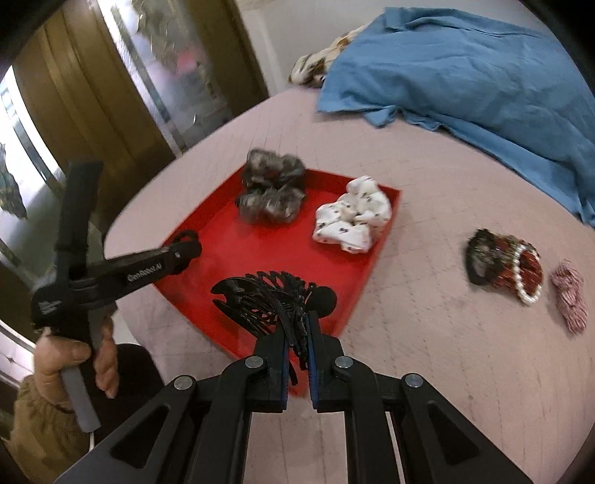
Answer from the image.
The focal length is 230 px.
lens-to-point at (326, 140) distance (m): 0.40
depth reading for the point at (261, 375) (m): 0.07
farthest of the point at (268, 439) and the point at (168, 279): point at (168, 279)
